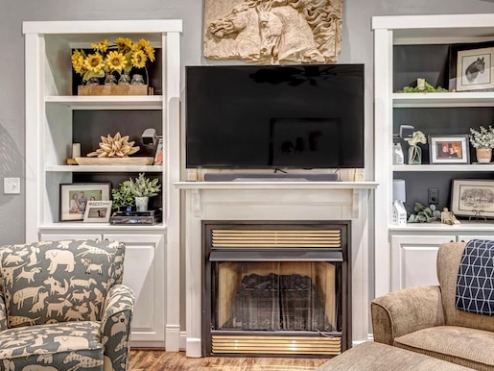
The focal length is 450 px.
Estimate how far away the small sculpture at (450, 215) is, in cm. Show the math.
Endpoints: (442, 210), (460, 224)
True span ≈ 15.2 cm
Apparent span = √((460 - 442)² + (224 - 210)²) = 23 px
Depth = focal length × true span / apparent span = 450 × 15.2 / 23 = 297.4 cm
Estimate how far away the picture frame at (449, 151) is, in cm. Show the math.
Endpoints: (429, 149), (469, 150)
True span ≈ 28.3 cm
Apparent span = √((469 - 429)² + (150 - 149)²) = 40 px
Depth = focal length × true span / apparent span = 450 × 28.3 / 40 = 318.4 cm
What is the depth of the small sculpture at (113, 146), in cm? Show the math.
Endpoints: (90, 152), (136, 152)
True span ≈ 33.0 cm
Apparent span = 136 - 90 = 46 px
Depth = focal length × true span / apparent span = 450 × 33.0 / 46 = 322.8 cm
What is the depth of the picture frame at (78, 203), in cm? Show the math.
Endpoints: (59, 199), (110, 199)
True span ≈ 37.4 cm
Apparent span = 110 - 59 = 51 px
Depth = focal length × true span / apparent span = 450 × 37.4 / 51 = 330.0 cm
